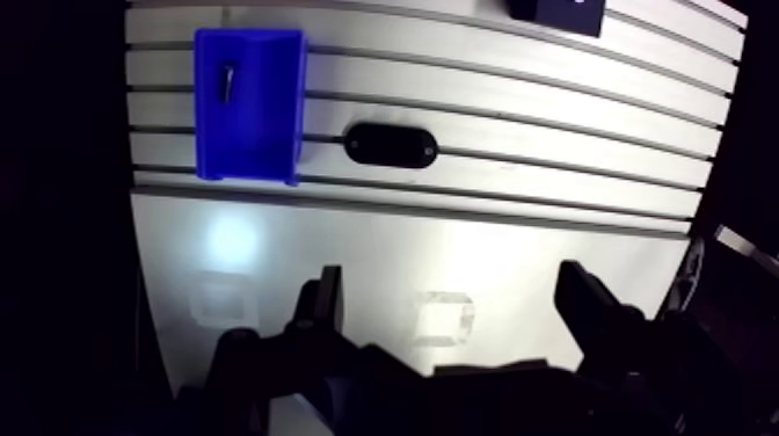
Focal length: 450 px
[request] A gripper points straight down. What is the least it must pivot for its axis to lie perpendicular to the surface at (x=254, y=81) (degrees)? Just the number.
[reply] 5
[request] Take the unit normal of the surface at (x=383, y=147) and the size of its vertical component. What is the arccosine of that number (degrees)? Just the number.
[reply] 14
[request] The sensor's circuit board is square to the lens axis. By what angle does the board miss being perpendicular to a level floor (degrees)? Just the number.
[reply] 64
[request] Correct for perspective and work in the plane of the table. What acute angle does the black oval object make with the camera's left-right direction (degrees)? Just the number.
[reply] 6
